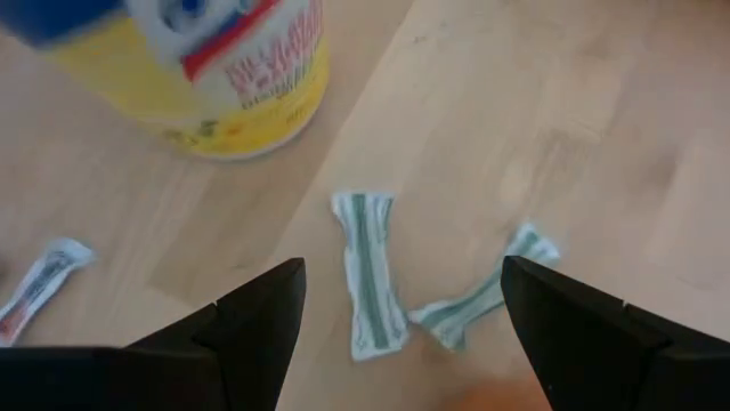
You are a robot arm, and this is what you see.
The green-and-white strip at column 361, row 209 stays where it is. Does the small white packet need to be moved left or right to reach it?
Right

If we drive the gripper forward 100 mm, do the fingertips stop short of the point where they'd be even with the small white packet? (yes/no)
No

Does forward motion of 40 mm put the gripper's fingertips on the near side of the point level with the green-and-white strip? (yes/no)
Yes

